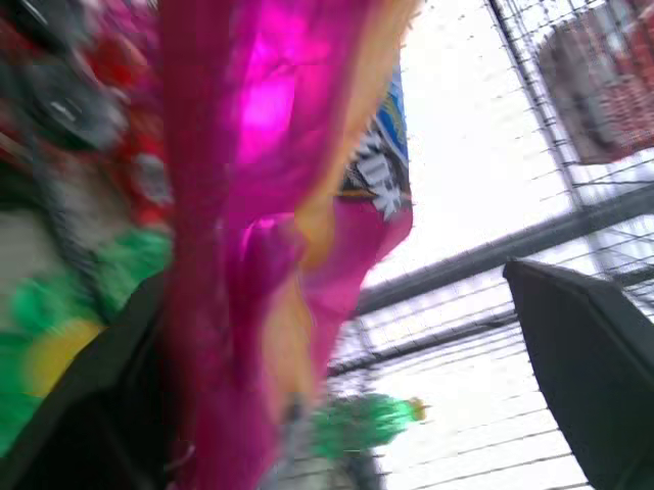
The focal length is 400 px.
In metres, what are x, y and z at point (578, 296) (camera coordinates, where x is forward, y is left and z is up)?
(0.073, -0.047, -0.010)

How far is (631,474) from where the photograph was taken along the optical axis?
6.7cm

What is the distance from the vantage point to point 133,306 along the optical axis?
0.070 meters

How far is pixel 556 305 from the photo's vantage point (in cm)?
7.9

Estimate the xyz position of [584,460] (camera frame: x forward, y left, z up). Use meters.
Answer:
(0.071, -0.047, -0.039)

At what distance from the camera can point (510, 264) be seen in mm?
101

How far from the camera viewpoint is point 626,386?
0.062m

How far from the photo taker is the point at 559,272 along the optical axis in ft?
0.271

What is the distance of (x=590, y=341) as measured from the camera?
2.72 inches

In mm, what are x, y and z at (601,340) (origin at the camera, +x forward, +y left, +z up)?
(66, -46, -16)

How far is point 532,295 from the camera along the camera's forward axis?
0.291 ft

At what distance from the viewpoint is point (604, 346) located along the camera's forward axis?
0.066m
